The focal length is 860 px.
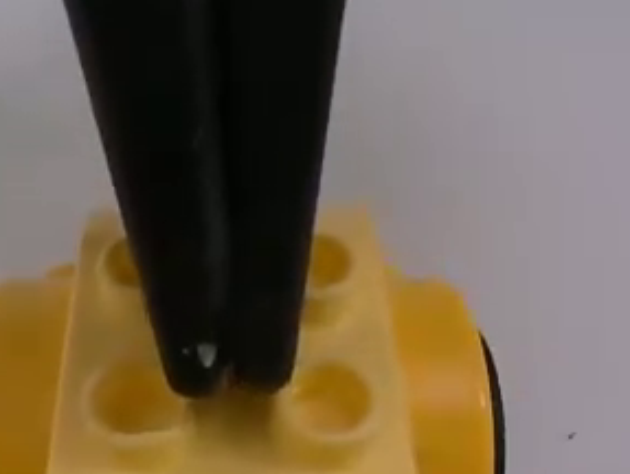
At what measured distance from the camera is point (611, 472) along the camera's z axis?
12.3cm

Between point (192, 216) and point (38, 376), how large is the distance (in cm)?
3.0

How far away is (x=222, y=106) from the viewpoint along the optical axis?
6.4cm

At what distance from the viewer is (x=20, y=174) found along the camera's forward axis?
0.506ft

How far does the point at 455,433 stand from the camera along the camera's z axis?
8.6 cm

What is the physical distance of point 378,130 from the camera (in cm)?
17.3

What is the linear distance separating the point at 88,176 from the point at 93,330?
8.3 centimetres

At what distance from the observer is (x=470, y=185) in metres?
0.16

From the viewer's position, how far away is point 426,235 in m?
0.15

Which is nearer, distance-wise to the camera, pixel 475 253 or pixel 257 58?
pixel 257 58

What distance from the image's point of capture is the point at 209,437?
0.07 metres

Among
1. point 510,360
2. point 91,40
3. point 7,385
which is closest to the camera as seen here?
point 91,40

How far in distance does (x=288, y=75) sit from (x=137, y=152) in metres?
0.01

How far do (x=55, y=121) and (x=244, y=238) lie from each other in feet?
0.36

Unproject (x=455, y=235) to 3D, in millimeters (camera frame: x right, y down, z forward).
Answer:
(24, 0, 153)

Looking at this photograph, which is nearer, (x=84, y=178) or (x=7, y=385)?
(x=7, y=385)

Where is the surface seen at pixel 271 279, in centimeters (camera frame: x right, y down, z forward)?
(-0.4, 0.4, 6.9)

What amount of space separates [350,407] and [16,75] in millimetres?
127

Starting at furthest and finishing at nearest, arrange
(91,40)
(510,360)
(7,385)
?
(510,360), (7,385), (91,40)

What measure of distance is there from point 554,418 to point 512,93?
0.264 ft

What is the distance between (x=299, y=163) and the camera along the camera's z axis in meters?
0.07

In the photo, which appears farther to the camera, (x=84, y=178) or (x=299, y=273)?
(x=84, y=178)

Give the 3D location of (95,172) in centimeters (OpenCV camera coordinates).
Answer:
(-4.1, -1.2, 15.6)
